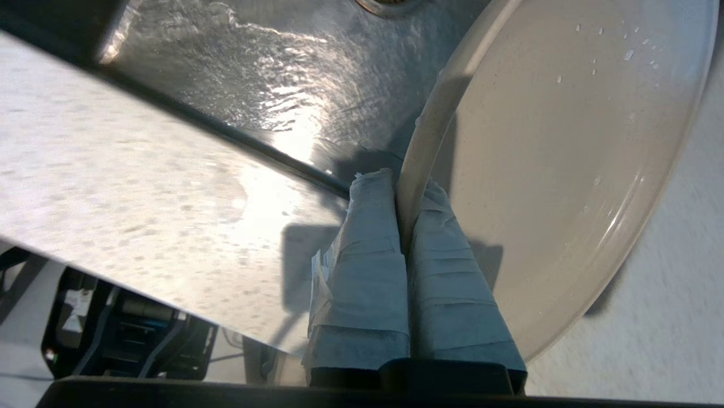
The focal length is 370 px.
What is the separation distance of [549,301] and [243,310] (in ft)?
0.63

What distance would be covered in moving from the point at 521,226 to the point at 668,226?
15.2 cm

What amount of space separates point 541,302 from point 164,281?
235 mm

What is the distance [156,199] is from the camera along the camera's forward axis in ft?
0.75

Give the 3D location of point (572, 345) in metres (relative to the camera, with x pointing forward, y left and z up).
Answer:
(0.251, -0.146, -0.097)

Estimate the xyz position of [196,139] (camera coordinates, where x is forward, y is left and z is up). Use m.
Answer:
(0.233, 0.107, 0.043)

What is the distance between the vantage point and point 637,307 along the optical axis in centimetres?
25.8

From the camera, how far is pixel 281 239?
243 mm

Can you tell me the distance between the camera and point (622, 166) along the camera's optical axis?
0.23m

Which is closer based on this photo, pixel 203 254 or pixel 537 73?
pixel 537 73

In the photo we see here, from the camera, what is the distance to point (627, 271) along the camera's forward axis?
0.26 m

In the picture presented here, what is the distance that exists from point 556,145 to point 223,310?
0.22m

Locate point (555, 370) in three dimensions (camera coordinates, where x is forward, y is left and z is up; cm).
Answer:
(24.8, -13.2, -11.3)

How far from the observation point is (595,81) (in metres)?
0.19

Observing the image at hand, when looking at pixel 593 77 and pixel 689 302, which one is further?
pixel 689 302

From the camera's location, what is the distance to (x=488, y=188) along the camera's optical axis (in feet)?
0.60

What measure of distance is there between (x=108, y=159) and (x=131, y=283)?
0.08m

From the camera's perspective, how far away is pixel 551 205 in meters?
0.21

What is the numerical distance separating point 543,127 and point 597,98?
40 mm

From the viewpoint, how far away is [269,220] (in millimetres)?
242
